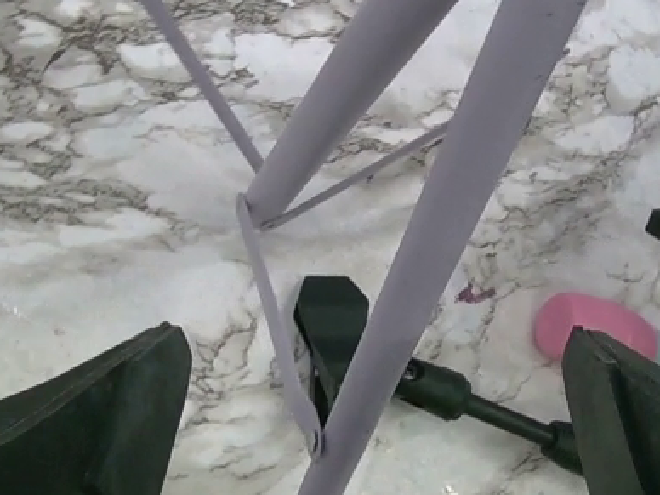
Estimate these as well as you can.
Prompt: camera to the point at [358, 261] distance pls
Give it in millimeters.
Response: It's 358 millimeters away.

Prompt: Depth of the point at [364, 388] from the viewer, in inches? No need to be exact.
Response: Depth: 6 inches.

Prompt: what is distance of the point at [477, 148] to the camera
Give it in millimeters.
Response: It's roughly 124 millimeters from the lens.

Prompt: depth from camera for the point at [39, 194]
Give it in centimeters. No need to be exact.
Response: 32 centimeters or so.

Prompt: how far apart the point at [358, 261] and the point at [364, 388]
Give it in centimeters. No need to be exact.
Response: They're about 20 centimeters apart.

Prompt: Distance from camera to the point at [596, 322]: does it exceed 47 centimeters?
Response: No

